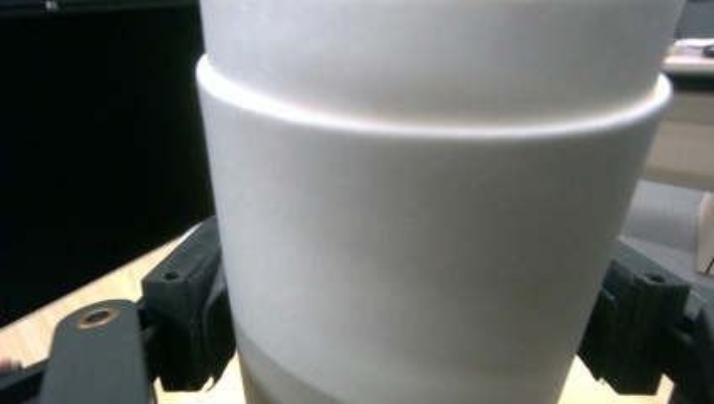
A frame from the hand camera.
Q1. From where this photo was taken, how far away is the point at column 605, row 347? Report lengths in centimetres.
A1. 7.1 centimetres

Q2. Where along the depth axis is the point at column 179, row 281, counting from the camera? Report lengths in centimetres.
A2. 6.5 centimetres

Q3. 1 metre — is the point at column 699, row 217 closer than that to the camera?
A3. Nope

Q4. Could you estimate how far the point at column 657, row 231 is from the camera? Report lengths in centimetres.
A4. 161.7 centimetres

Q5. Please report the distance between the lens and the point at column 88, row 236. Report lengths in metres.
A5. 0.643 metres

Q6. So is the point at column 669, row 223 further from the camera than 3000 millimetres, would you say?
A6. Nope

